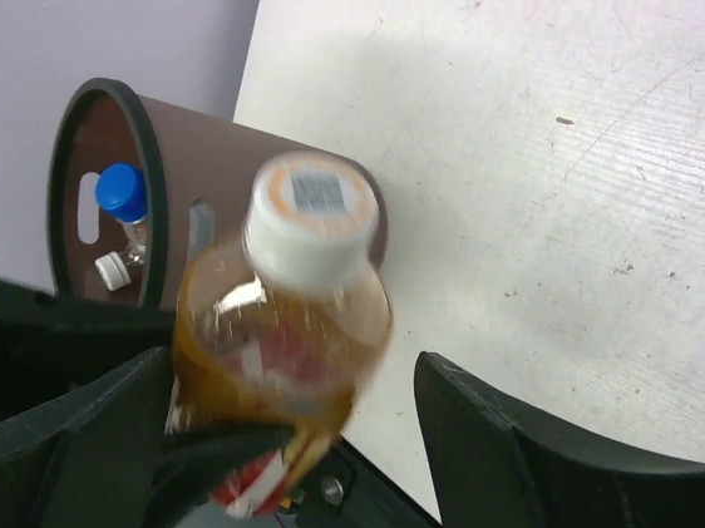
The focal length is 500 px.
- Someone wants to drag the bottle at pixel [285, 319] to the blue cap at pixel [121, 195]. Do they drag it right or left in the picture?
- left
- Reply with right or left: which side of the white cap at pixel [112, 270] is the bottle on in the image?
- right
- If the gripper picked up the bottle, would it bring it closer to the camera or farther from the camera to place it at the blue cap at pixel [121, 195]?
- farther
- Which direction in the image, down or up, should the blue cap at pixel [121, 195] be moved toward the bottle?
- down
